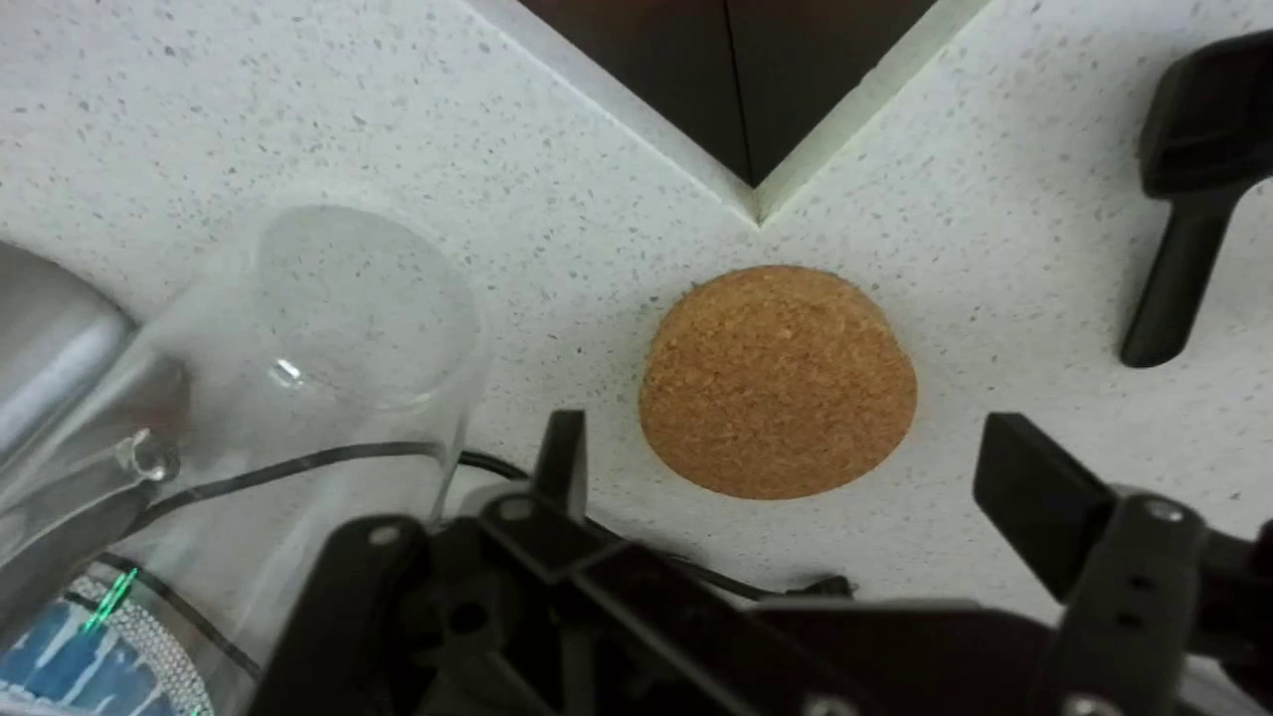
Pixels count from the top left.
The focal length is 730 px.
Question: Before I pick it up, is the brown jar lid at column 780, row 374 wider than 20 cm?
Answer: No.

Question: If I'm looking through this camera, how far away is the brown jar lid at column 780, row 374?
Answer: 285 mm.

